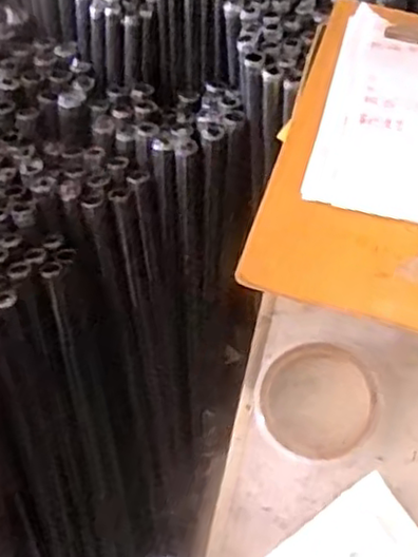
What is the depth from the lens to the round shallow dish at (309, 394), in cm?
54.0
